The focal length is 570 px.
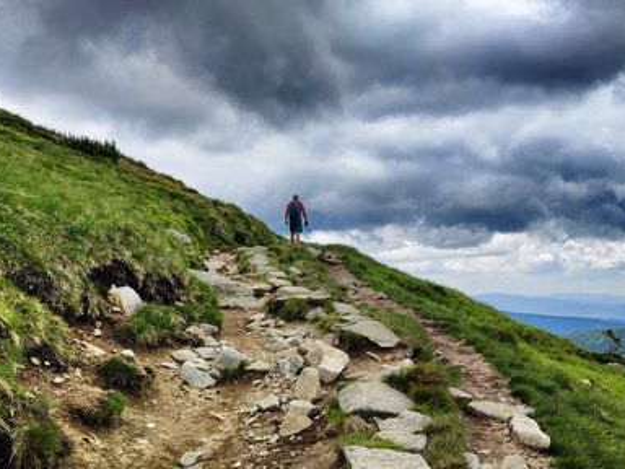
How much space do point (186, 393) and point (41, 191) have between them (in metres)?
10.4

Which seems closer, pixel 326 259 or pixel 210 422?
pixel 210 422

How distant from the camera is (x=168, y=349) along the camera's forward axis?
16.1 m

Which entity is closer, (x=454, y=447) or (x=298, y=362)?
(x=454, y=447)

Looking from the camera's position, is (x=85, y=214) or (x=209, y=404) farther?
(x=85, y=214)

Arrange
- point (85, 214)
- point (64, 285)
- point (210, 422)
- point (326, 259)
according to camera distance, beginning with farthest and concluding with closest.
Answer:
1. point (326, 259)
2. point (85, 214)
3. point (64, 285)
4. point (210, 422)

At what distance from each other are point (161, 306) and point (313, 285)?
9759mm

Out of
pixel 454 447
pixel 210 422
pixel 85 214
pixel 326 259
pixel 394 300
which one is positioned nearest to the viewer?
pixel 454 447

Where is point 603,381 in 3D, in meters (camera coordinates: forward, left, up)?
(25.92, -13.80, -7.02)

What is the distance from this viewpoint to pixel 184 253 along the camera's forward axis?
2686cm

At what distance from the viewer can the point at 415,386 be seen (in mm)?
13234

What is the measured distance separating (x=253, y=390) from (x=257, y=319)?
6254 millimetres

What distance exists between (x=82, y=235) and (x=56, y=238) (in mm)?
1173

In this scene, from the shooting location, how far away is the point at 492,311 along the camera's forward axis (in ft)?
148

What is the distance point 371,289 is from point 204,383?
1914 cm

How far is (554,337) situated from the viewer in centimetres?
4744

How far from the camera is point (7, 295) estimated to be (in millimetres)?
12790

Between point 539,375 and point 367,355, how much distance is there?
529 cm

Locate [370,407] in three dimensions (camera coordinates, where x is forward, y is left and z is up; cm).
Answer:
(1171, -120, -355)

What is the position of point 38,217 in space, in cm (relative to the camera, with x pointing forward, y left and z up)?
(1738, 771, 48)

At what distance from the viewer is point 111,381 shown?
1274cm

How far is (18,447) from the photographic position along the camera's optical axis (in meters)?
9.06

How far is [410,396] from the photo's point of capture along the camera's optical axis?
1297 cm
